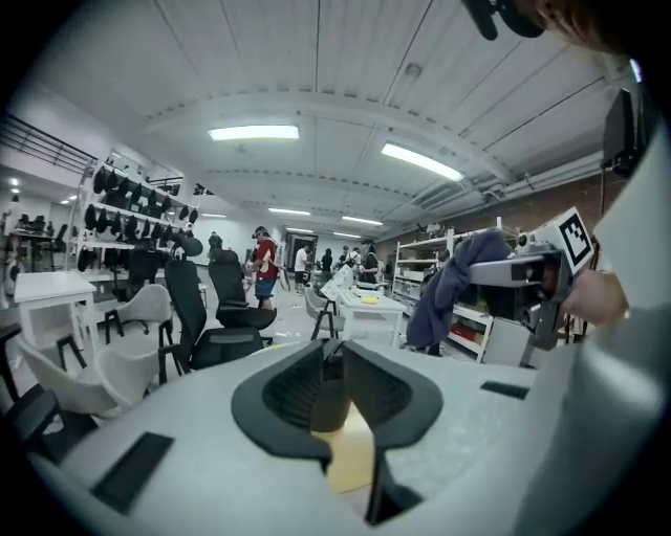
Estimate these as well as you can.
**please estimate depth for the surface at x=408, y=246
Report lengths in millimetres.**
4049 mm

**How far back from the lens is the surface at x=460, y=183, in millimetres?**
2114 mm

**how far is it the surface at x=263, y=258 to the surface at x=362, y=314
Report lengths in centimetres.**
165.4 cm

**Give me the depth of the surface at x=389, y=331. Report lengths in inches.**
58.3 in

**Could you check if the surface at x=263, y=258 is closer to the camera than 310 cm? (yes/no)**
yes

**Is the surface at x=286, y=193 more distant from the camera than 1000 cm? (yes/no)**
no

